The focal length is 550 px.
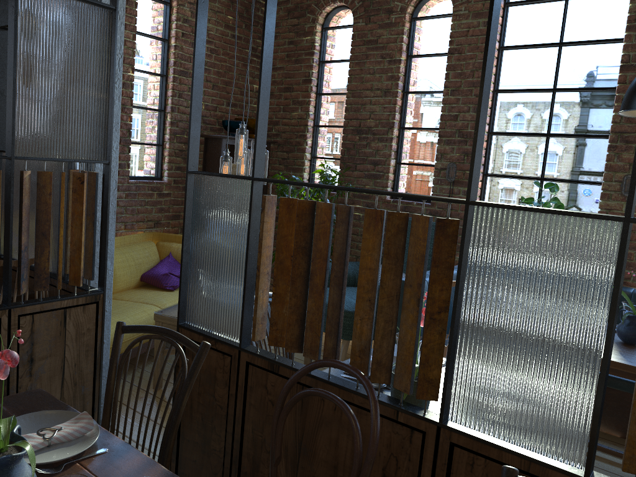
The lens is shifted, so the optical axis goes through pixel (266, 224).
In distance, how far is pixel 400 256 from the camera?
154 centimetres

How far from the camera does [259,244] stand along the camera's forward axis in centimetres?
183

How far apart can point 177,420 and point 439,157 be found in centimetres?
350

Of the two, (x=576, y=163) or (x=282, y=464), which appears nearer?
(x=282, y=464)

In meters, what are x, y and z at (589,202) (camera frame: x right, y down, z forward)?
(2.41, -0.16, 4.09)

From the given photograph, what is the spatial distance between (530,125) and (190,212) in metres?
3.35

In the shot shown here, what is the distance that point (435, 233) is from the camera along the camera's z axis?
1446mm

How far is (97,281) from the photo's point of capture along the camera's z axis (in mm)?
2783

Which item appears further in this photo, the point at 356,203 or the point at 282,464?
the point at 356,203

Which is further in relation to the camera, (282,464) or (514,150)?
(514,150)

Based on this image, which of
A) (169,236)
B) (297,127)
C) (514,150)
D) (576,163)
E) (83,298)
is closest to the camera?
(83,298)

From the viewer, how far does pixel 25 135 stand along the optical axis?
215 cm

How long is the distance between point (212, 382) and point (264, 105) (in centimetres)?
102

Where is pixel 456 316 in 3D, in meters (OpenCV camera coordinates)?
(0.50, 0.24, 1.42)

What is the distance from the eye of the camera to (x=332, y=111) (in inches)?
210

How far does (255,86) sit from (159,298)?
2.66m

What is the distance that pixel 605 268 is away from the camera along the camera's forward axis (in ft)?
4.02

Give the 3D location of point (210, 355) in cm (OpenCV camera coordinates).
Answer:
(-21, 49, 203)

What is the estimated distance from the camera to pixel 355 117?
5.01 metres

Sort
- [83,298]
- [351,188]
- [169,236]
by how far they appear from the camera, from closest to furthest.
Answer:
[351,188] → [83,298] → [169,236]

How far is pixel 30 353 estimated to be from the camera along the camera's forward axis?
2.28 meters

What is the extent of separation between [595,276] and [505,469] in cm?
48

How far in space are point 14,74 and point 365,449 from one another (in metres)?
1.81
